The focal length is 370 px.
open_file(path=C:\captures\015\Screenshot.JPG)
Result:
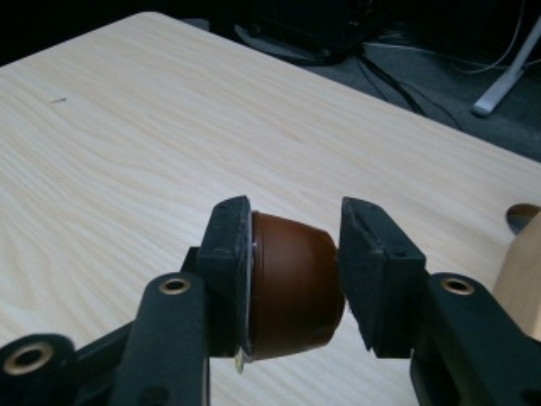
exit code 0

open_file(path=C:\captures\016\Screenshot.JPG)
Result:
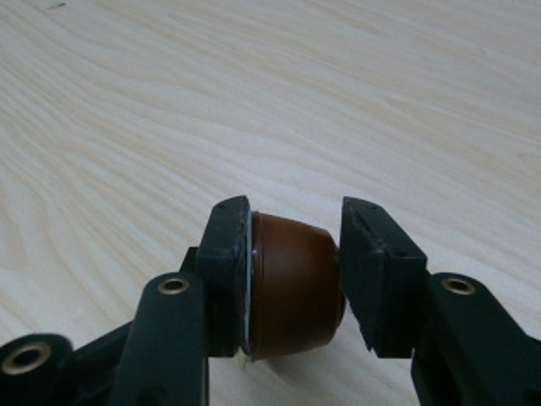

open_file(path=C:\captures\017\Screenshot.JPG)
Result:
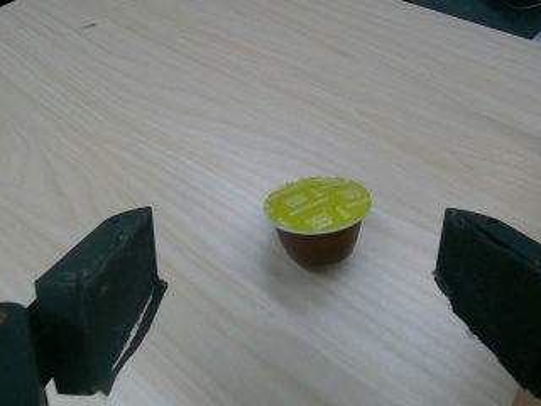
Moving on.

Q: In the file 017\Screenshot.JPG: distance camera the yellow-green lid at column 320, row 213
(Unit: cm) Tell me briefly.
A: Estimated at 17.7 centimetres.
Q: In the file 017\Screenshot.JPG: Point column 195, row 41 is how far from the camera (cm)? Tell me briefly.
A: 33.3 centimetres, roughly.
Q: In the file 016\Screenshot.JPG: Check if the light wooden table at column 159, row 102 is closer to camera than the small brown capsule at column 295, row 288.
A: no
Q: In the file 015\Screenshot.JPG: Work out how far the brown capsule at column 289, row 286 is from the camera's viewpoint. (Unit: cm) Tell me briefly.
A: It's roughly 9.3 centimetres from the lens.
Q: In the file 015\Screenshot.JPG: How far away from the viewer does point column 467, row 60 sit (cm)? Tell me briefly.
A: It's roughly 178.8 centimetres from the lens.
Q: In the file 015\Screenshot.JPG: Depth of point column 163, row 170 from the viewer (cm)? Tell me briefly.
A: About 31.8 centimetres.
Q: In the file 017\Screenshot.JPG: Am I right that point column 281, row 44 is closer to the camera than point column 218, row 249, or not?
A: no
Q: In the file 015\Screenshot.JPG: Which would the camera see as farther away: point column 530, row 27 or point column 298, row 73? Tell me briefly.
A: Point column 530, row 27, by depth.
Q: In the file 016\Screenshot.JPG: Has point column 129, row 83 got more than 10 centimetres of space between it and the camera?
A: yes
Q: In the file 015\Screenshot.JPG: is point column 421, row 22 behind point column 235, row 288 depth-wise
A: yes
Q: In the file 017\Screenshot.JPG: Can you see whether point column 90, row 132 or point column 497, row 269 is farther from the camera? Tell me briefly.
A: Point column 90, row 132 is the more distant one.
